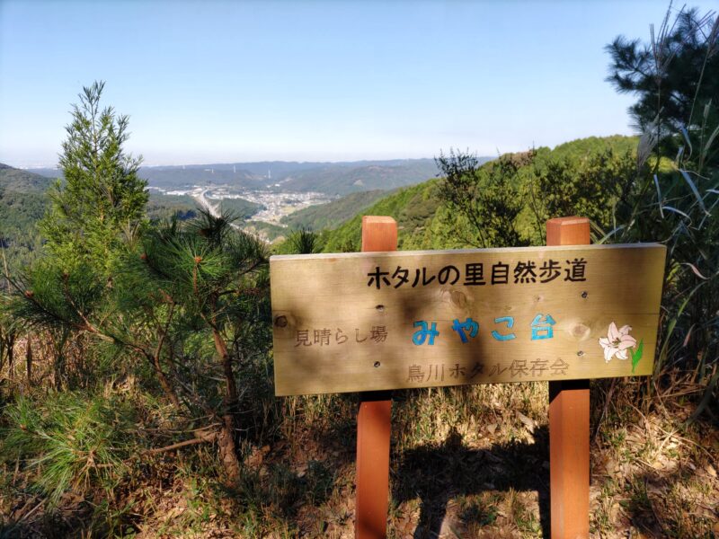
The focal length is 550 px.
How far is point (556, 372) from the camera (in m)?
1.309
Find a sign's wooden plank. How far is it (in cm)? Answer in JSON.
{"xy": [461, 305], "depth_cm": 126.8}
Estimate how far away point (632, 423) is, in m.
1.647
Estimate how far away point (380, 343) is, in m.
1.263
